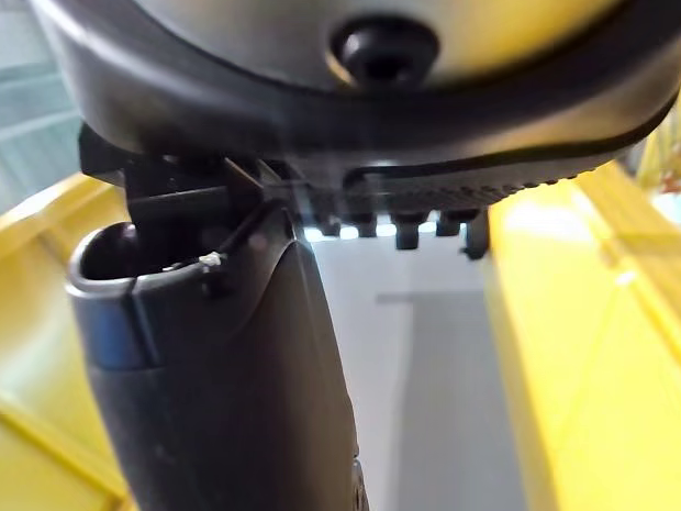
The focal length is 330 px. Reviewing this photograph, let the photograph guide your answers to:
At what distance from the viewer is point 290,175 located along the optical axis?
2.62 inches

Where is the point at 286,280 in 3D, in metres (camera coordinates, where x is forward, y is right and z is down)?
(0.071, -0.012, 0.005)

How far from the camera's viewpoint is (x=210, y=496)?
0.060 metres

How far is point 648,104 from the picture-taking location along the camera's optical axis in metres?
0.054

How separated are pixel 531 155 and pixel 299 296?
0.053 m

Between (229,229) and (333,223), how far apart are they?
28mm

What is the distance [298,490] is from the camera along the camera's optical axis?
69 millimetres

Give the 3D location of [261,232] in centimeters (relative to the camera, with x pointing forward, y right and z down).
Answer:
(6.7, -1.6, -0.5)

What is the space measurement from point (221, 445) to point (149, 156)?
0.054 meters

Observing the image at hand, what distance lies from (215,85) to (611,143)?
0.225ft

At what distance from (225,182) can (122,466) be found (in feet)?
0.182

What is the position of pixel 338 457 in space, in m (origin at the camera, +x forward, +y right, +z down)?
(0.082, 0.000, 0.050)

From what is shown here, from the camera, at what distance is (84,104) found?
57mm

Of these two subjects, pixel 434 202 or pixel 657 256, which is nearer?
pixel 434 202

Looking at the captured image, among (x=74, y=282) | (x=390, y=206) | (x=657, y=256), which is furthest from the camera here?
(x=657, y=256)

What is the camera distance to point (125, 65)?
1.96 inches

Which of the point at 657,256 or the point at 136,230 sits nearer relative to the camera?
the point at 136,230

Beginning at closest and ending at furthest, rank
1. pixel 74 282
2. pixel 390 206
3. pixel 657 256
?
pixel 74 282 → pixel 390 206 → pixel 657 256

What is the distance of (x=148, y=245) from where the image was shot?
0.069m

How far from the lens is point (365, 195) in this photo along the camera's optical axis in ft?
0.231

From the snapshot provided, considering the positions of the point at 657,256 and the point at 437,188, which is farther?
the point at 657,256

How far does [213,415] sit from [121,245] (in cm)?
3.8

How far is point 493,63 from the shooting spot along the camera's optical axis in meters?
0.049
